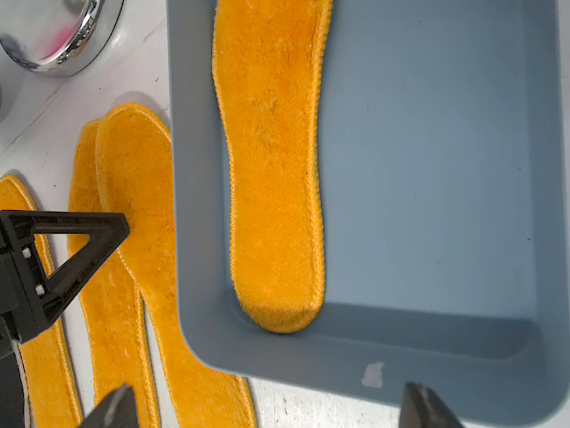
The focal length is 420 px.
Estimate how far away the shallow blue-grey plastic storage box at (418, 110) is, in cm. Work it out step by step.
Real size ~ 19.2 cm
Edges: (172, 121), (559, 105)
Size in the image = sqrt((559 - 172)**2 + (121 - 105)**2) = 387 px
Distance = focal length * real size / size in the image = 420 * 19.2 / 387 = 20.8 cm
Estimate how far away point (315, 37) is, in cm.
22.8
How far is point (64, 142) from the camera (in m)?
0.35
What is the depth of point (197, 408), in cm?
28.3
